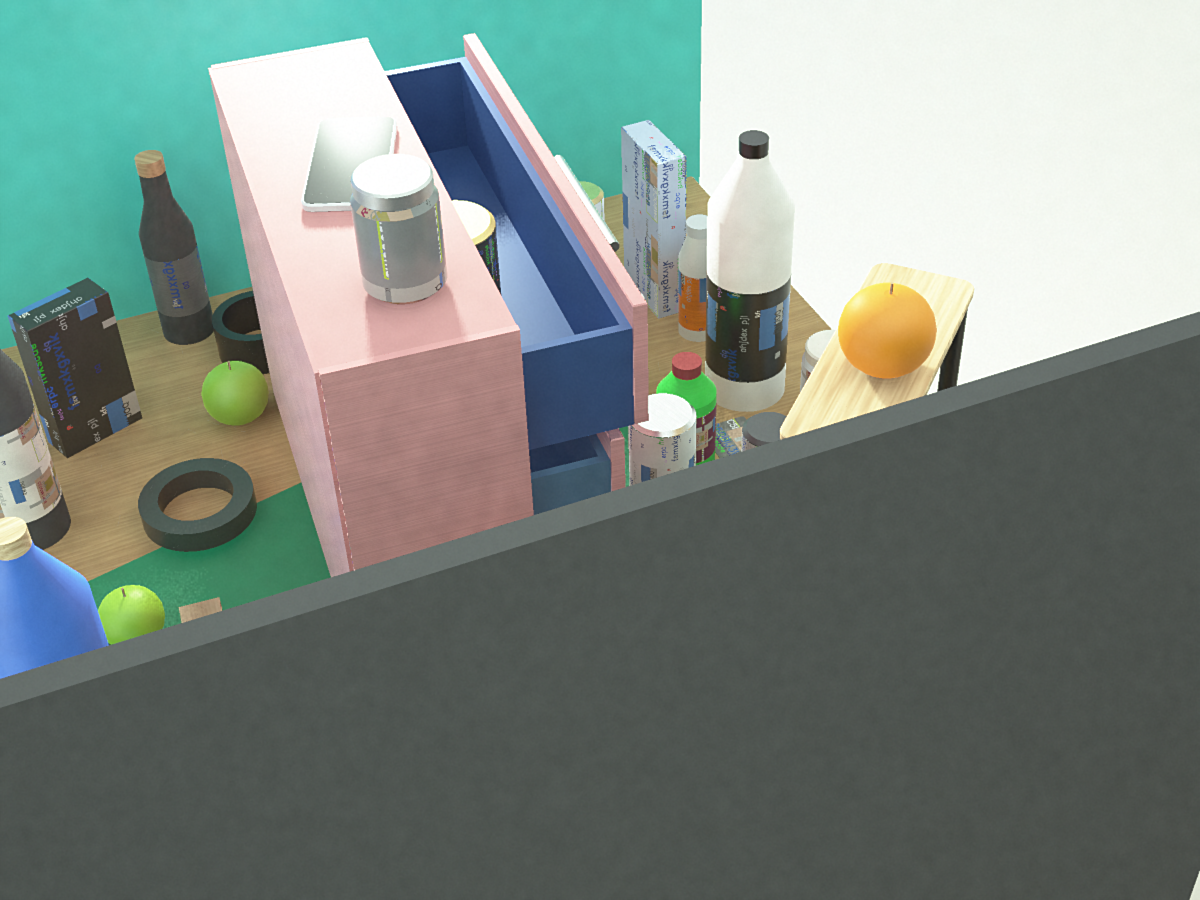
[request] How long would a straight line from the bottle at <749, 280> to the box at <653, 213> be in m? Tell me briefly.
[reply] Looks like 0.21 metres.
[request] In this picture, how far from the camera is the bottle at <749, 280> in m? Tell me briefly.
[reply] Depth: 1.66 metres.
[request] How far is the box at <653, 213> from where the picture was taken in m? Tell me briefly.
[reply] The box at <653, 213> sits about 1.83 metres away.
[request] Work out how much farther the surface at <159, 609> lies from the camera than the jar at <398, 229> does. In m, please. Tell me briefly.
[reply] I'd say 0.31 metres.
